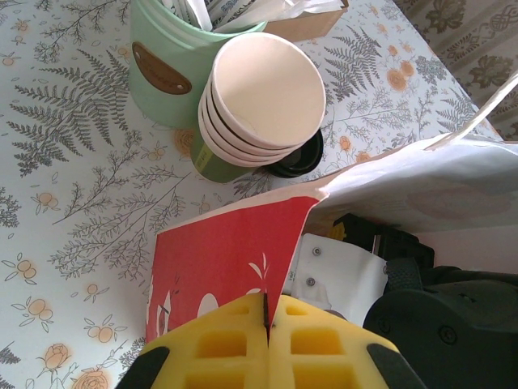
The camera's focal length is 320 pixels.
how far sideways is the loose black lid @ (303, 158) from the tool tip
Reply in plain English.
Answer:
The lateral move that lines the hand up with the loose black lid @ (303, 158) is 4.8 centimetres right.
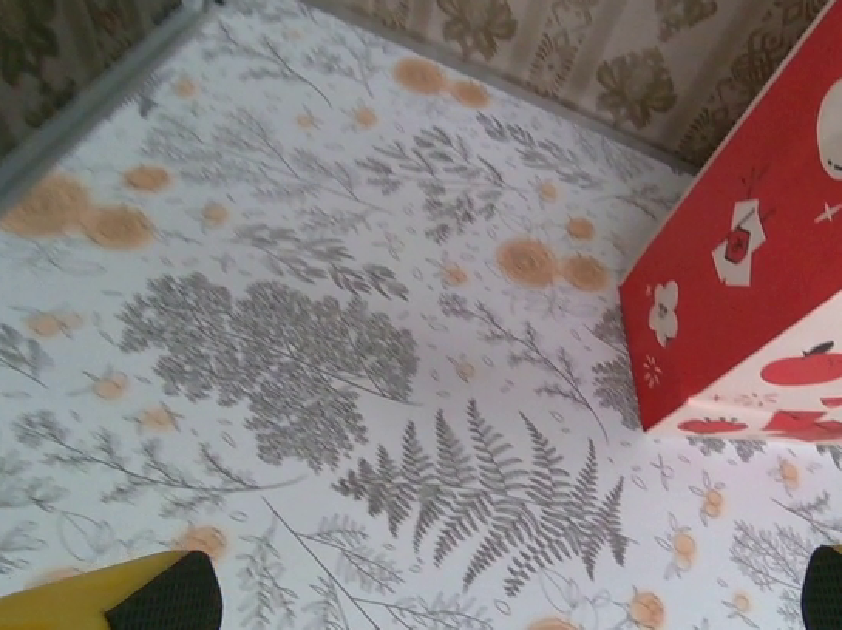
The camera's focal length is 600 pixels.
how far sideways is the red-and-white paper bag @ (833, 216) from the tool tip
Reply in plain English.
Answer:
The lateral move that lines the hand up with the red-and-white paper bag @ (833, 216) is 12.3 centimetres right.
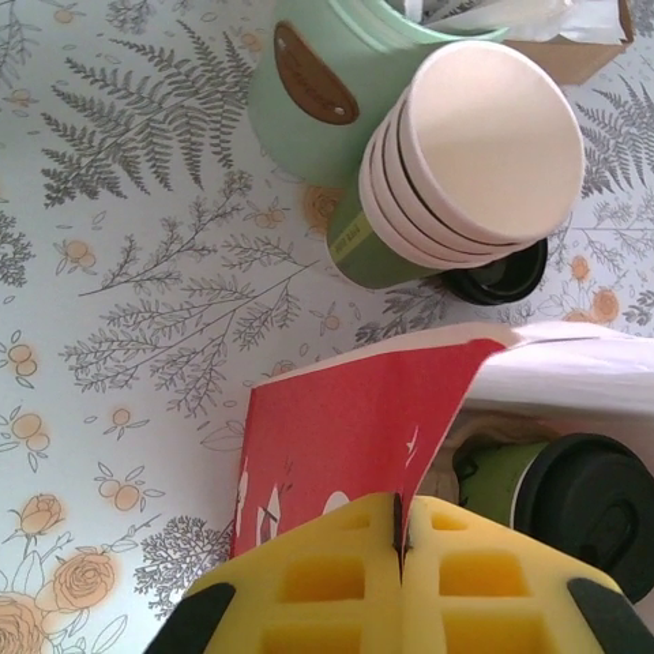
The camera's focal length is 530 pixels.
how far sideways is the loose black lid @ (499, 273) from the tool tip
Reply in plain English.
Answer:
The lateral move that lines the hand up with the loose black lid @ (499, 273) is 7.5 centimetres right.
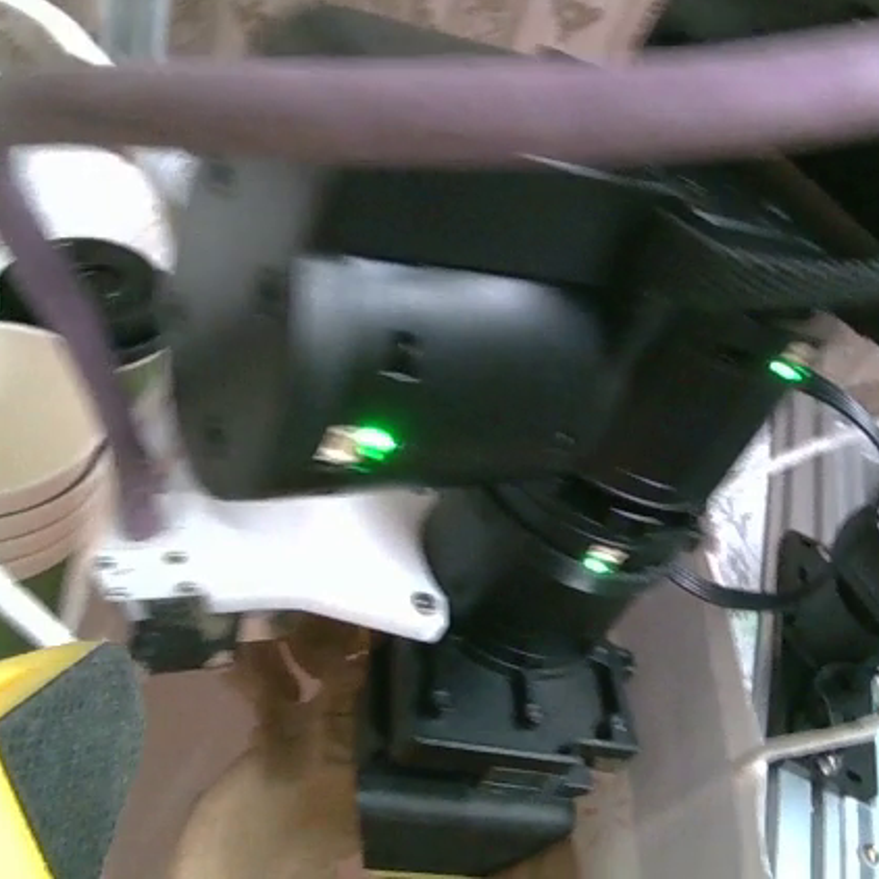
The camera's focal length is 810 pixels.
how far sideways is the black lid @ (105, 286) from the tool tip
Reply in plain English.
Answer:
The lateral move that lines the hand up with the black lid @ (105, 286) is 21.2 centimetres left.
